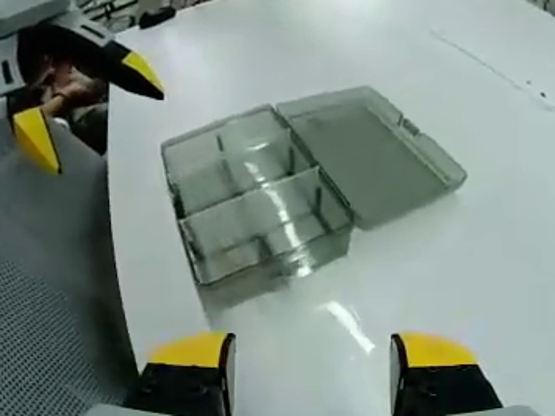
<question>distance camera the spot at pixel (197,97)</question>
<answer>43.1 cm</answer>
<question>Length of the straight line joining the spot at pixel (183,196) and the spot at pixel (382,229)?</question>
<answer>19.0 cm</answer>
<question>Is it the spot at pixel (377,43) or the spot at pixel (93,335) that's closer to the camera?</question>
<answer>The spot at pixel (93,335)</answer>
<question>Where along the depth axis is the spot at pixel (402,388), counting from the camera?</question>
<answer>7.7 cm</answer>
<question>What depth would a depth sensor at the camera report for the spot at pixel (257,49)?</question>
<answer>50.4 cm</answer>
